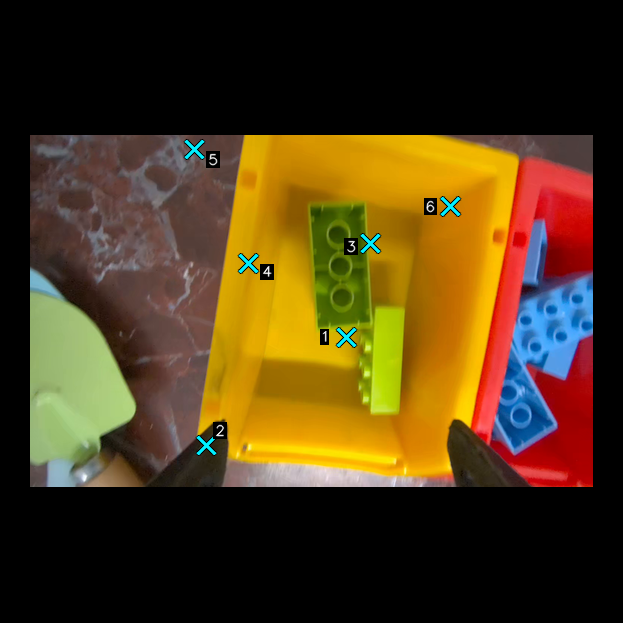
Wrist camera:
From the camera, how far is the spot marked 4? 10.6 centimeters.
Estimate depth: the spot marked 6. 14.1 centimeters.
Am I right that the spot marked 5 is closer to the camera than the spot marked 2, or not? Nope.
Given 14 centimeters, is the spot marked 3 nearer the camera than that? Nope.
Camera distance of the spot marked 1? 18.8 centimeters.
